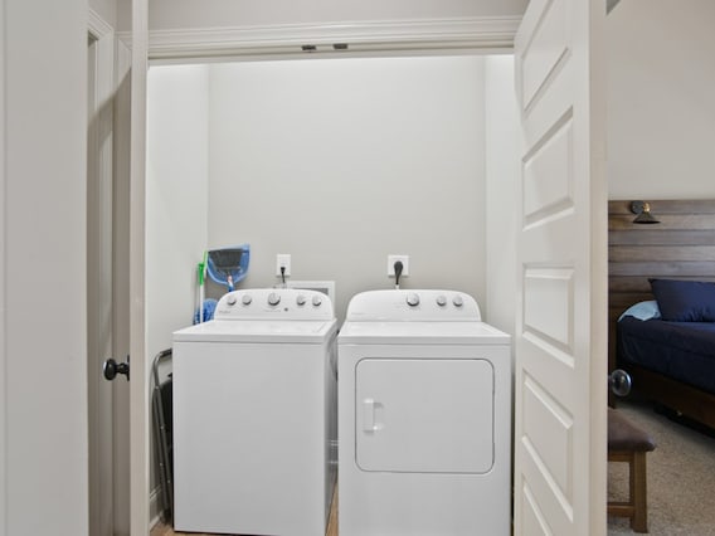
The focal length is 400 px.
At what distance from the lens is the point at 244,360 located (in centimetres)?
172

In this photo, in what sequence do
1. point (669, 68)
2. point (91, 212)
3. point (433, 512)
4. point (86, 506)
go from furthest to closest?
point (669, 68)
point (433, 512)
point (91, 212)
point (86, 506)

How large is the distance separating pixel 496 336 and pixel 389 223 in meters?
1.07

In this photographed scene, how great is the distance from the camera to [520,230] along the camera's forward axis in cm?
136

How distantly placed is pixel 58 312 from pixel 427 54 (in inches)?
64.4

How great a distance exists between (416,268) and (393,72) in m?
1.24

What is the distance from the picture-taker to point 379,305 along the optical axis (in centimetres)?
226

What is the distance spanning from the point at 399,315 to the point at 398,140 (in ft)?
3.63

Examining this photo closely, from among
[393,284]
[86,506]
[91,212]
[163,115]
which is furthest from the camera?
[393,284]

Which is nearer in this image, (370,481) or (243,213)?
(370,481)

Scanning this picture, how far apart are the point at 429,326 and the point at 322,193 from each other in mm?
1084

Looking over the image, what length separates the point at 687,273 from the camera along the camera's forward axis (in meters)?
3.63

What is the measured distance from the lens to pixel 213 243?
8.34 feet

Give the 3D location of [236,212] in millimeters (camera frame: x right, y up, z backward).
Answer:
(-789, 364, -2543)

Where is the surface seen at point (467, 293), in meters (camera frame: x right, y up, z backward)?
(0.67, -0.16, -2.46)

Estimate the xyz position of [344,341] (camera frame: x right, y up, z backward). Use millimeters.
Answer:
(-59, -319, -1720)

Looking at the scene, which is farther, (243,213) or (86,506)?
(243,213)

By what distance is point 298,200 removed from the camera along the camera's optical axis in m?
2.54

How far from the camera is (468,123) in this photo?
2.49 m

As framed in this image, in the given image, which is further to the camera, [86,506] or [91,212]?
[91,212]

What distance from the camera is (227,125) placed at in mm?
2539

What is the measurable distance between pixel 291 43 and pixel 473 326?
5.02 feet

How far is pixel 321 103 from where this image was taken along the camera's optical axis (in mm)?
2527
